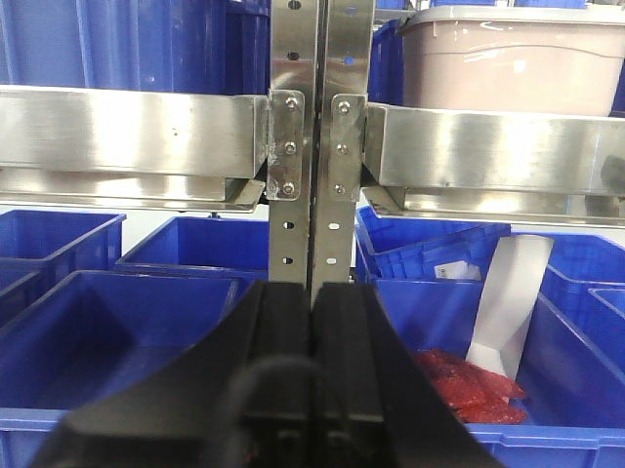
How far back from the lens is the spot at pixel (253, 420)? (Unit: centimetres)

6.9 cm

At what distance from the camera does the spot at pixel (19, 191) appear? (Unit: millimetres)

452 mm

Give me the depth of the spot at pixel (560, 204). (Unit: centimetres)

49.4 cm

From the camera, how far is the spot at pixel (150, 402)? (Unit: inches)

2.6 in

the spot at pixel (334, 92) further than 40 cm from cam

yes

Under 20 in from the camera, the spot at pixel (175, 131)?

yes

